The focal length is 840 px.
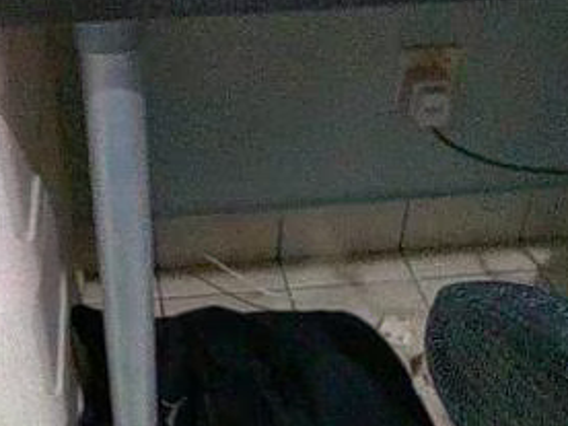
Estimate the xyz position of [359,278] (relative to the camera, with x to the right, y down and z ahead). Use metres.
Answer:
(0.108, 0.100, 1.286)

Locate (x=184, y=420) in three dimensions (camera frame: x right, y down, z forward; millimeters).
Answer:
(-105, 219, 862)

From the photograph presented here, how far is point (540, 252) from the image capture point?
53.31 inches

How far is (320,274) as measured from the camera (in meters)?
1.294

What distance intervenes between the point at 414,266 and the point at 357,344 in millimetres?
321

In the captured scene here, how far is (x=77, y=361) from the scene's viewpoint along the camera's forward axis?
34.27 inches

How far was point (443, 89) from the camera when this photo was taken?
3.919ft

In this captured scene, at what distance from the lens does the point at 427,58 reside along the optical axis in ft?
3.801

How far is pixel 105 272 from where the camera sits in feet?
2.058

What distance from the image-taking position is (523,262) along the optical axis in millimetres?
1332

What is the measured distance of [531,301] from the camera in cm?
9.2

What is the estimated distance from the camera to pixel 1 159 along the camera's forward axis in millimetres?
553

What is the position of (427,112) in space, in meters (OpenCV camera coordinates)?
(0.192, -0.139, 1.215)
